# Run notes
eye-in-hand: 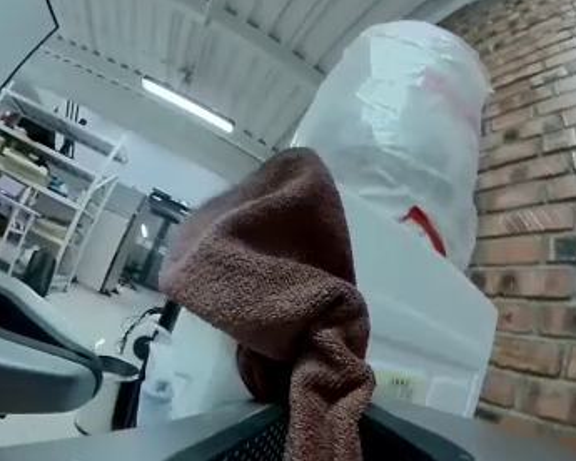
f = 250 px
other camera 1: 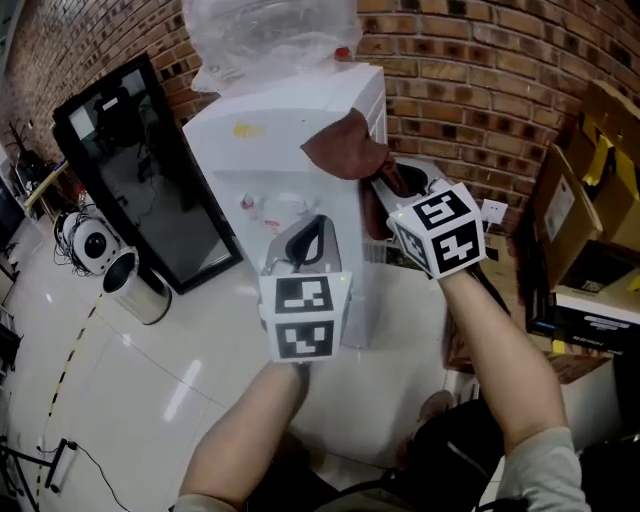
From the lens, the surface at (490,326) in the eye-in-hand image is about 201 millimetres away.
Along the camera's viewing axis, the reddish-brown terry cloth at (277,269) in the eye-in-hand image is 92 millimetres out.
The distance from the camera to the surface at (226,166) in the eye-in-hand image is 3959 millimetres.
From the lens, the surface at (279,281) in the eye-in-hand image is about 90 millimetres away.
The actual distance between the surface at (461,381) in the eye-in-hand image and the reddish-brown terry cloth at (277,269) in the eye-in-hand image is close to 216 millimetres.
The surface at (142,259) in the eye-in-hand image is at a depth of 4024 millimetres.
